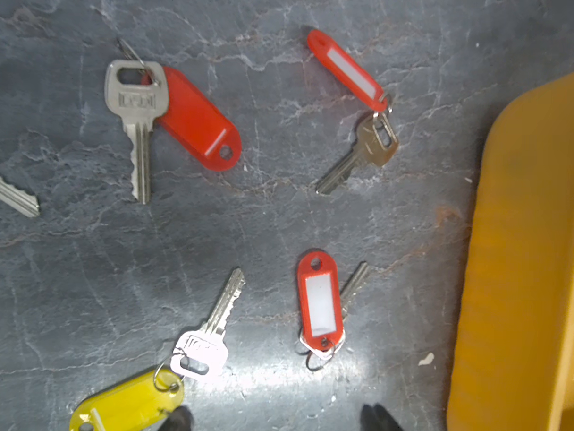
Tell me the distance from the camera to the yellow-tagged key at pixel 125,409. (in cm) The yellow-tagged key at pixel 125,409 has a depth from the camera of 14.2 cm.
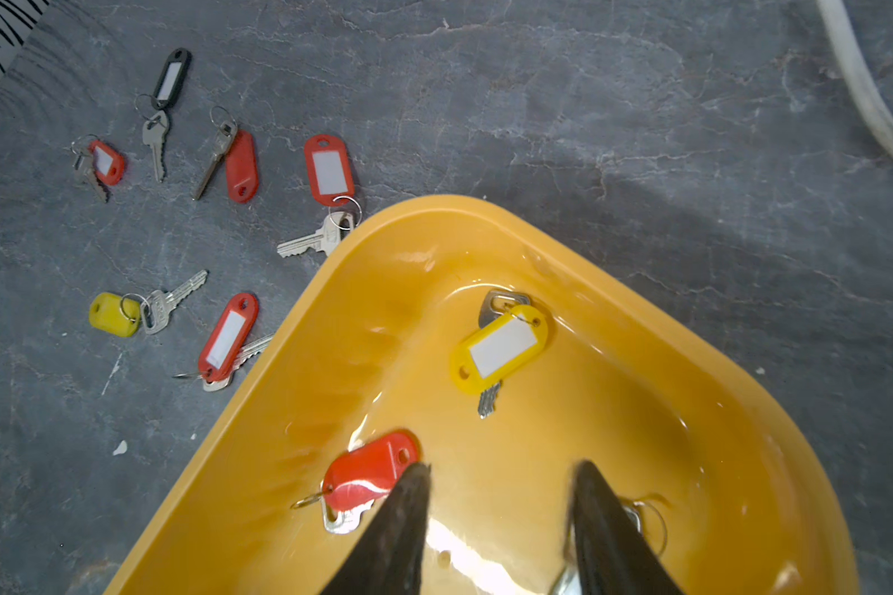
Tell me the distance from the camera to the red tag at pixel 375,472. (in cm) The red tag at pixel 375,472 has a depth from the camera of 17.1 cm.
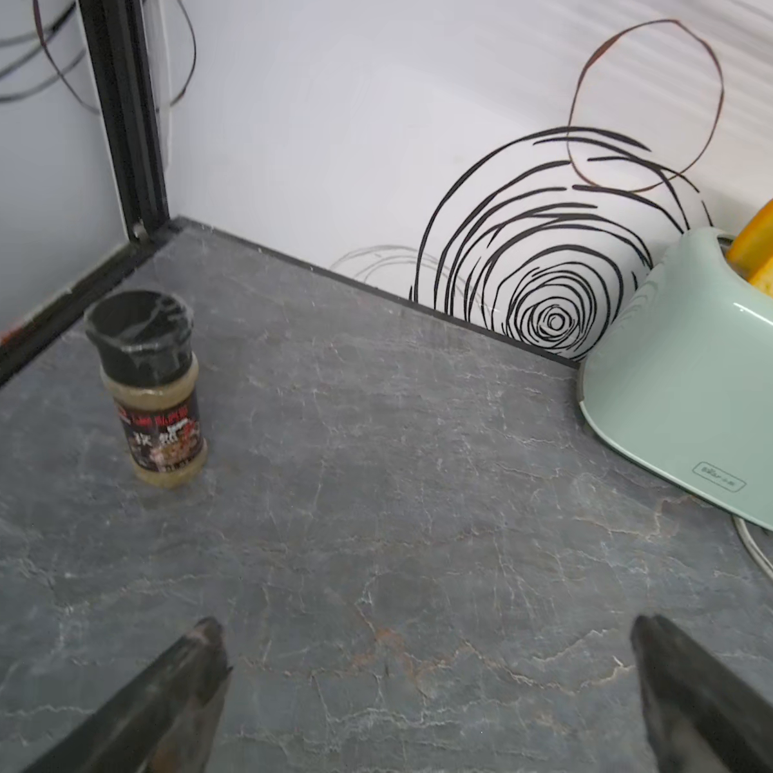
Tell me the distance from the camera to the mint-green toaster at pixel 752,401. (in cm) The mint-green toaster at pixel 752,401 has a depth from the camera of 28.4 cm.
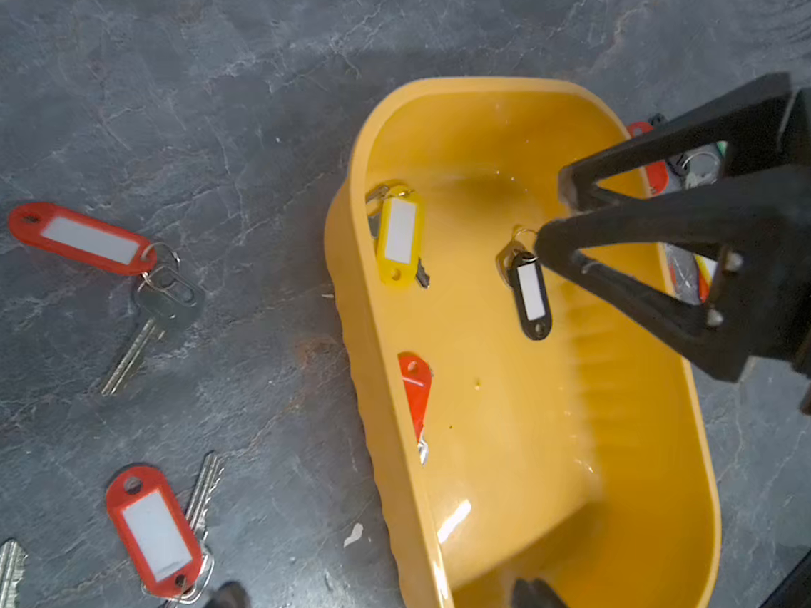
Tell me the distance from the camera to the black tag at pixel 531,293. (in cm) The black tag at pixel 531,293 has a depth from the camera of 27.6 cm.
